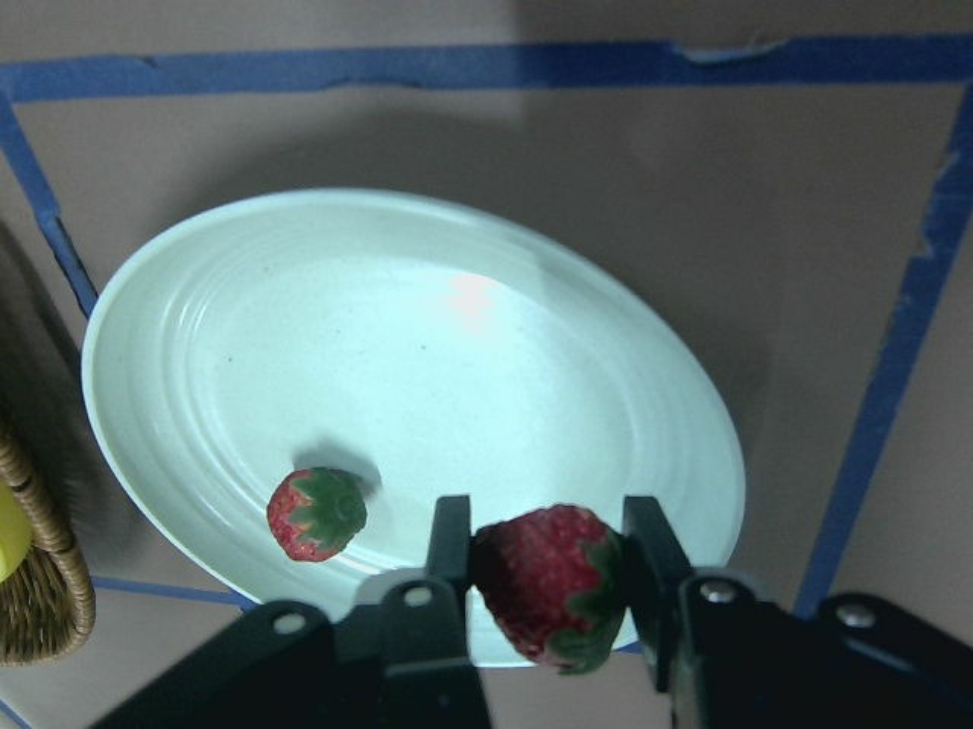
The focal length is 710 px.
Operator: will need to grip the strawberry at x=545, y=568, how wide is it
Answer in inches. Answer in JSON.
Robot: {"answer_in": 1.1}
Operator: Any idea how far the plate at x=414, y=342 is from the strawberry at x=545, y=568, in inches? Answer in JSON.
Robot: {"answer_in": 3.6}
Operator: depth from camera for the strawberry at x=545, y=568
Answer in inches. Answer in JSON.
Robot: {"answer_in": 5.2}
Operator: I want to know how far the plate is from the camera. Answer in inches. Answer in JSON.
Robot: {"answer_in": 8.0}
